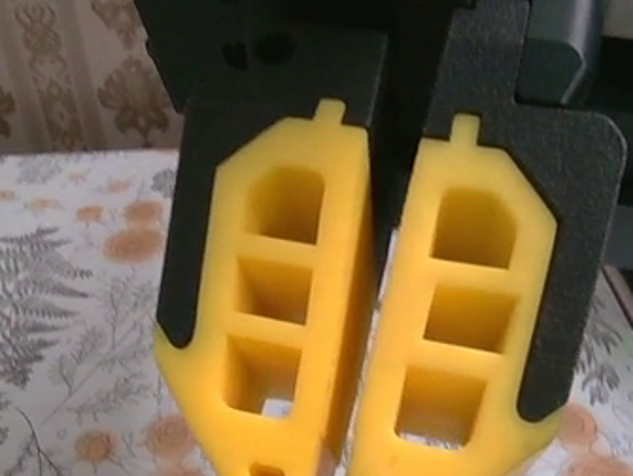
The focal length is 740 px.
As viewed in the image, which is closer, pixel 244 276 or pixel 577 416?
pixel 244 276

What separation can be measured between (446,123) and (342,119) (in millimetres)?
14

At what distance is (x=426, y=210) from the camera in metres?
0.098

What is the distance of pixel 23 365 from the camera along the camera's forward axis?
1.347 feet

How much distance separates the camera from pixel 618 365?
402 mm

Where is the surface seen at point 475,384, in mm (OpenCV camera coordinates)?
(21, 19, 95)

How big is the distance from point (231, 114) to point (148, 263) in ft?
1.303

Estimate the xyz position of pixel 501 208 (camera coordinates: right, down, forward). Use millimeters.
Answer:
(24, -4, 98)

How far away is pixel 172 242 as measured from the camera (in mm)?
105

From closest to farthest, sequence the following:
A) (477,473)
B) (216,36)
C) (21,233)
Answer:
(477,473), (216,36), (21,233)

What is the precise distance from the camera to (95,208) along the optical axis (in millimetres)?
547

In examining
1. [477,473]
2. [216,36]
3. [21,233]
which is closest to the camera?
[477,473]

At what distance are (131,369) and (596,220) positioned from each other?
0.351 meters

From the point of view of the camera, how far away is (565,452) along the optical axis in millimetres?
354

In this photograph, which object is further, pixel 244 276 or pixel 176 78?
pixel 176 78

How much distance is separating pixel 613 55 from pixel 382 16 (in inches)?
1.74

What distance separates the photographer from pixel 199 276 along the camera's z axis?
10.3 centimetres

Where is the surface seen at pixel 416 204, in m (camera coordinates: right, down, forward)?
(0.013, -0.004, 0.099)

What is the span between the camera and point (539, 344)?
93 mm

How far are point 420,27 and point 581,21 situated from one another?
2.2cm

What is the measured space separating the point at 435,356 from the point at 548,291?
0.054ft

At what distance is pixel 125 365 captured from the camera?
40.9cm

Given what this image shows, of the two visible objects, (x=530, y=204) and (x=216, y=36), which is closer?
(x=530, y=204)
